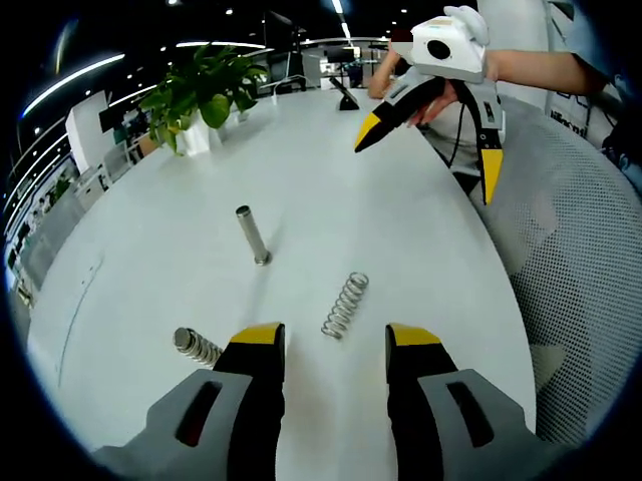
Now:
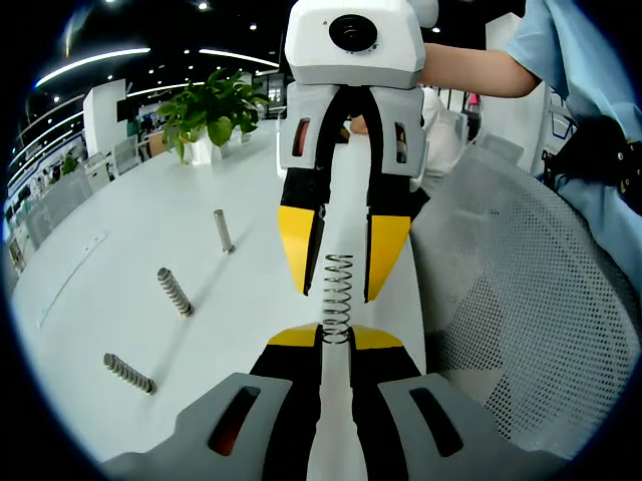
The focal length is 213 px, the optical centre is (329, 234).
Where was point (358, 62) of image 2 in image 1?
moved
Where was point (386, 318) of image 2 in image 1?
[484, 317]
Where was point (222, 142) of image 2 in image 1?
[219, 124]
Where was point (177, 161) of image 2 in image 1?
[170, 155]
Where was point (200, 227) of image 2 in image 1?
[214, 230]
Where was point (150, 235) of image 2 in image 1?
[153, 251]
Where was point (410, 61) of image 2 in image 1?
moved
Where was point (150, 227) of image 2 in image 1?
[151, 240]
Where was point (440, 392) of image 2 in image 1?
on the gripper
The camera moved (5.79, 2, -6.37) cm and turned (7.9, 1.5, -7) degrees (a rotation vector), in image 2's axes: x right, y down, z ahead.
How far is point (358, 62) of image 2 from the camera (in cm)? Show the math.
Match in image 1: it moved, so can't triangulate
Depth by eye ≈ 8.4 cm
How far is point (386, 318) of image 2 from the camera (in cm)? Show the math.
Match in image 1: (484, 317)
Lens distortion: too large to triangulate
Depth by eye ≈ 18.4 cm
